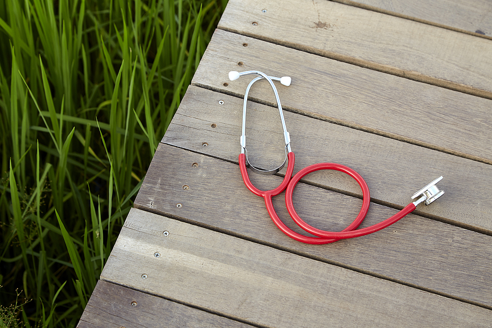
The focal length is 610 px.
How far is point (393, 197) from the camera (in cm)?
90.9
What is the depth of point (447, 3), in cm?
111.8
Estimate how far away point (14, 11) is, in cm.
107.5
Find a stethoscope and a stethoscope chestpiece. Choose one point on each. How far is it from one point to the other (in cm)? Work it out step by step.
Stethoscope: pixel (291, 183), depth ≈ 89.5 cm
Stethoscope chestpiece: pixel (428, 193), depth ≈ 87.7 cm
Difference in the image plane ≈ 19.5 cm
Depth difference = 89.5 − 87.7 = 1.8 cm
Distance = √(difference in the image plane² + depth difference²) = √(19.5² + 1.8²) = 19.6 cm
